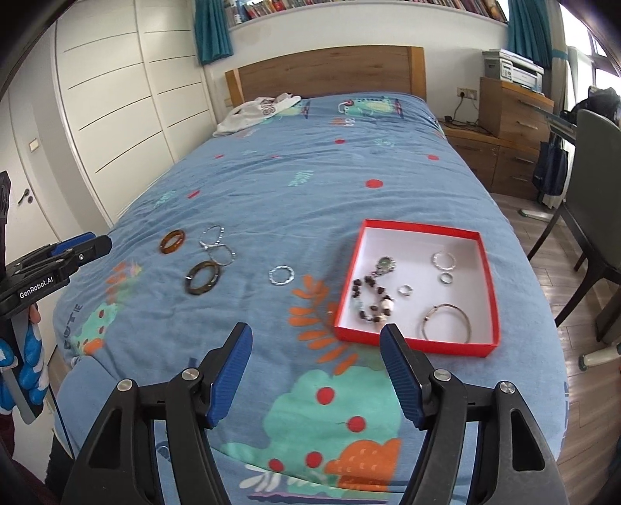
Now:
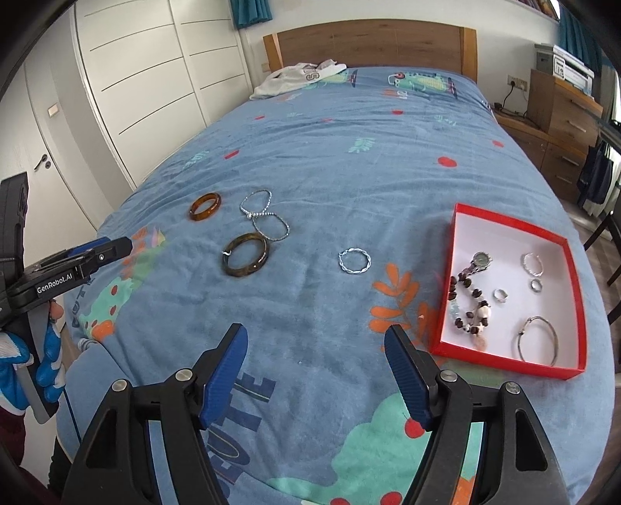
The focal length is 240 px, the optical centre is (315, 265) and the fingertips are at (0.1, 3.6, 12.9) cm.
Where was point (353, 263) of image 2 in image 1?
[279, 277]
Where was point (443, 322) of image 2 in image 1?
[341, 314]
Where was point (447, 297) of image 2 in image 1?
[348, 295]
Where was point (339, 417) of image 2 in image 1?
[266, 389]
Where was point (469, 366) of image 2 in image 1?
[371, 347]
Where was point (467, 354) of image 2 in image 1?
[368, 338]
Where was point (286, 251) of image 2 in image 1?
[231, 273]
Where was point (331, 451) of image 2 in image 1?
[260, 415]
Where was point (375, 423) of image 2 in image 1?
[294, 393]
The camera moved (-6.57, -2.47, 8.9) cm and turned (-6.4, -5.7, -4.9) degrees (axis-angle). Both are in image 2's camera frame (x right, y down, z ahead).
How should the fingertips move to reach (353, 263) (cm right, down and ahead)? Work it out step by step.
Match in image 1: (279, 277)
Lens distortion: small
Corrected for the turn = (279, 277) rotated by (6.4, 5.7, 4.9) degrees = (303, 248)
Disparity in x = 303 - 353 = -50 px
Pixels from centre = 303 - 315 = -12 px
Depth = (focal length · move right - pixels from centre · move ahead) / disparity = (240 · (-6.57) - (-12) · 8.9) / (-50) = (-1576.8 - (-106.8)) / (-50) = -1470 / (-50) = 29.4 cm
Right of the camera = (x - centre x) · depth / focal length = (353 - 315) · 29.4 / 240 = 4.7 cm
Down from the camera = (y - centre y) · depth / focal length = (263 - 265) · 29.4 / 240 = -0.2 cm
Offset = (right, down, depth) - fingertips = (4.7, -0.2, 29.4) - (0.1, 3.6, 12.9) = (4.6, -3.8, 16.5) cm
Would closing now pinch that exact spot? no
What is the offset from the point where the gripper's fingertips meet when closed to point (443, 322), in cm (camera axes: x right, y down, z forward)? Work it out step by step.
Match in image 1: (341, 314)
Lens distortion: too large to triangulate
Depth by eye ≈ 19.6 cm
Right of the camera ≈ 11.8 cm
Down from the camera ≈ 5.3 cm
Offset = (right, down, depth) - fingertips = (11.8, 5.3, 19.6) - (0.1, 3.6, 12.9) = (11.7, 1.7, 6.7) cm
Would closing now pinch that exact spot? no
